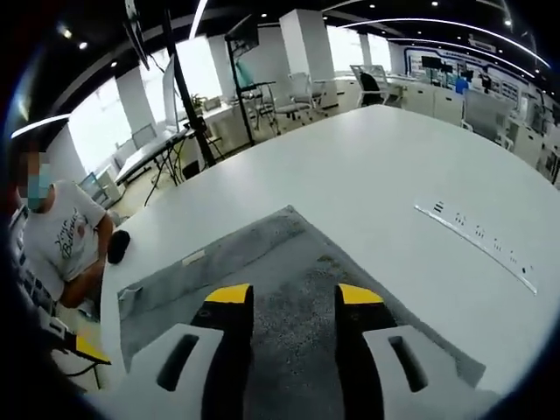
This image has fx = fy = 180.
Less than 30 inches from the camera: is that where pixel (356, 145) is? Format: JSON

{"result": true}

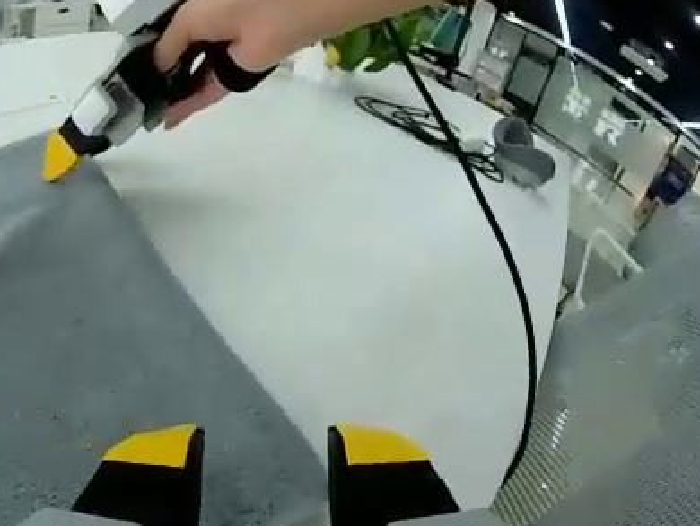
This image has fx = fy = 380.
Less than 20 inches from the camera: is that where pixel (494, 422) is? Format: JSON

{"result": true}

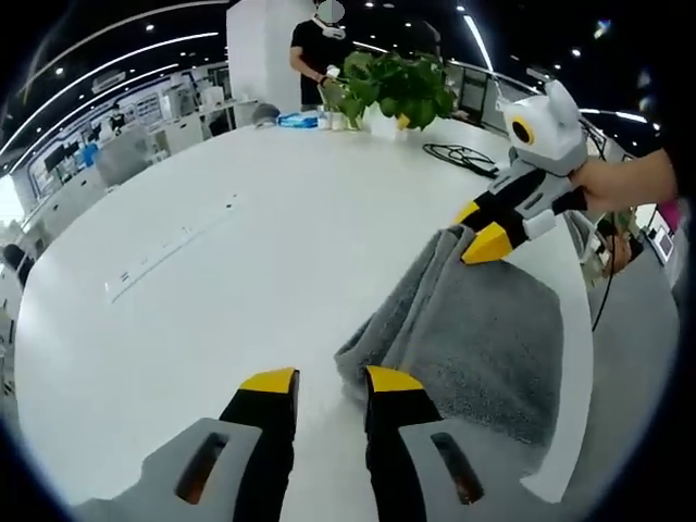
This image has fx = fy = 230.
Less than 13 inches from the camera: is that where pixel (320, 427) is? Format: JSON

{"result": true}

